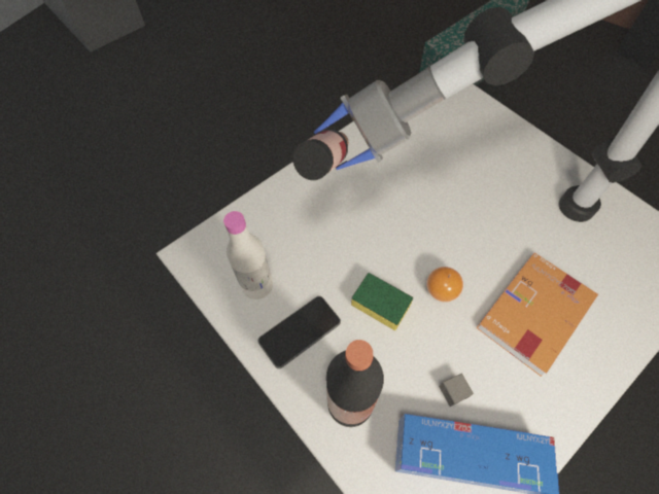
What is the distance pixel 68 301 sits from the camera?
1665 millimetres

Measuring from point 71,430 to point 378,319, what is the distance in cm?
119.5

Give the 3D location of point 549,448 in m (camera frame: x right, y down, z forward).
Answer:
(0.316, 0.289, 0.658)

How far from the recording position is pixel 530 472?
2.109ft

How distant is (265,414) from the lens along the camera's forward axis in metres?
1.47

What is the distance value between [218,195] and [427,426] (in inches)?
56.50

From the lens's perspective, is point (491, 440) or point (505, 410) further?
point (505, 410)

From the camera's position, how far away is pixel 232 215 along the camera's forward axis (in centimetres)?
66.5

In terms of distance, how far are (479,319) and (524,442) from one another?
225mm

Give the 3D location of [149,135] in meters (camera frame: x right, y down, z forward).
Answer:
(-0.801, -0.498, 2.044)

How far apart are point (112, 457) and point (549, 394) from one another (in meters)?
1.29

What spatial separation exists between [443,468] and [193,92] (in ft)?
6.62

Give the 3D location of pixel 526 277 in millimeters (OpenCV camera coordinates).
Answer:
(363, 56, 843)

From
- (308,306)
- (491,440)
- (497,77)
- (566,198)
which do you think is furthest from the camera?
(566,198)

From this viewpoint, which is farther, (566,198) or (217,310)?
(566,198)

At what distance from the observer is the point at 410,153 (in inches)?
39.90

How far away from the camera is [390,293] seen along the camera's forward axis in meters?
0.81

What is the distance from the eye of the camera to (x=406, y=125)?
569 millimetres

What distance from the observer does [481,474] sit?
642mm

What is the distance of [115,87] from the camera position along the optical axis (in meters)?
2.19

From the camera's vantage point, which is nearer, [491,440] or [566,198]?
[491,440]

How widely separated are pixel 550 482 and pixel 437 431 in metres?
0.16

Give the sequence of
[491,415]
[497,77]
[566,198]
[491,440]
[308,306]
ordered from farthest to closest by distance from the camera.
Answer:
[566,198]
[308,306]
[491,415]
[491,440]
[497,77]
